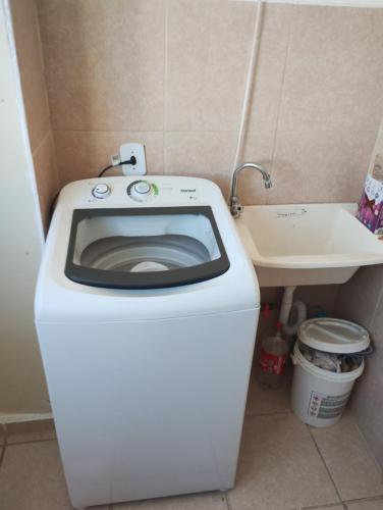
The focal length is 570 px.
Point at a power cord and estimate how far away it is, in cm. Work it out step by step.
Location: (117, 163)
Endpoints: (98, 175), (134, 157)
Size in the image = sqrt((134 - 98)^2 + (175 - 157)^2) = 40 px
Actual size ≈ 14.2 cm
Depth = focal length * actual size / size in the image = 570 * 14.2 / 40 = 202.3 cm
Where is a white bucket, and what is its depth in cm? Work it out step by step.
Location: (320, 391)
Endpoints: (293, 350), (338, 419)
Size in the image = sqrt((338 - 293)^2 + (419 - 350)^2) = 82 px
Actual size ≈ 31.1 cm
Depth = focal length * actual size / size in the image = 570 * 31.1 / 82 = 216.2 cm
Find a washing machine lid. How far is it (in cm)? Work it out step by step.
Location: (145, 247)
Endpoints: (69, 249), (222, 245)
Size in the image = sqrt((222 - 69)^2 + (249 - 245)^2) = 153 px
Actual size ≈ 49.6 cm
Depth = focal length * actual size / size in the image = 570 * 49.6 / 153 = 184.8 cm
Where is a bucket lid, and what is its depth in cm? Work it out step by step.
Location: (333, 336)
Endpoints: (298, 330), (369, 340)
Size in the image = sqrt((369 - 298)^2 + (340 - 330)^2) = 72 px
Actual size ≈ 27.0 cm
Depth = focal length * actual size / size in the image = 570 * 27.0 / 72 = 213.8 cm
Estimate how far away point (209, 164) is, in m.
2.02
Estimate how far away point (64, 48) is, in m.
1.78
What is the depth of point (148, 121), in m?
1.91
